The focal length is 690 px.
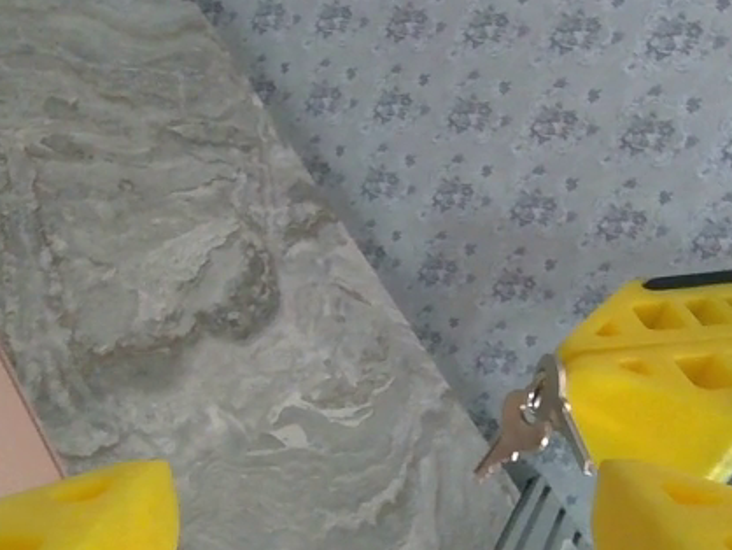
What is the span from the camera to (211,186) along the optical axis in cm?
61.6

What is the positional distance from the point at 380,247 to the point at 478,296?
0.121 metres

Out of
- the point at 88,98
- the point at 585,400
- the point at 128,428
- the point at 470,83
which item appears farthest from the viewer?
the point at 470,83

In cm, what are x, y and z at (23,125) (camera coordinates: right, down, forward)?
(-25.3, -11.0, 49.7)

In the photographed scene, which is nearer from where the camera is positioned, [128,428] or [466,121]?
[128,428]

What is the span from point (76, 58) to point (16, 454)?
381mm

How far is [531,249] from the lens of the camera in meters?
0.704

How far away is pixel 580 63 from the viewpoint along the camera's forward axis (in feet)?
2.078

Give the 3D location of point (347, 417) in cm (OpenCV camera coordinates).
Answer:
(-1.6, 12.2, 59.7)

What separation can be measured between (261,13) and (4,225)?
16.31 inches

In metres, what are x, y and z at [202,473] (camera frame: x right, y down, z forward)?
(-0.110, 0.133, 0.468)

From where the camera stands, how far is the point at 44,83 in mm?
530

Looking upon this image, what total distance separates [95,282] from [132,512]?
432mm

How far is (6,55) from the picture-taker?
20.27 inches

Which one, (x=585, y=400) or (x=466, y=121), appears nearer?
(x=585, y=400)

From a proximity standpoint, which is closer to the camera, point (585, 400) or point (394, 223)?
point (585, 400)

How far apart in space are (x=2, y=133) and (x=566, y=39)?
0.488m

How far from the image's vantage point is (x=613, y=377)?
0.122m

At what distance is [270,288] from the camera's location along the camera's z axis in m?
0.608

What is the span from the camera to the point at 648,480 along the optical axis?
0.083 m

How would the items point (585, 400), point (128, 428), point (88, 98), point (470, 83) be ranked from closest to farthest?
point (585, 400) < point (128, 428) < point (88, 98) < point (470, 83)

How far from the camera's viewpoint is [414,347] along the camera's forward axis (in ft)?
2.364

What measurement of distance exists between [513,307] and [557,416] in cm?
61.5
